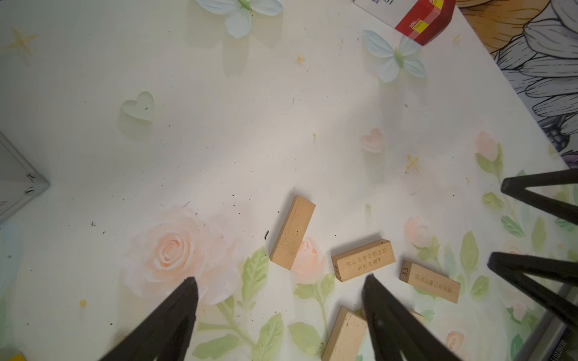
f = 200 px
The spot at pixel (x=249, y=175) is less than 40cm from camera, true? Yes
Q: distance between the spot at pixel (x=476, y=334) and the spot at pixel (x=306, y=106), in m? 0.371m
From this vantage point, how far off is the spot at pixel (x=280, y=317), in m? That's 0.232m.
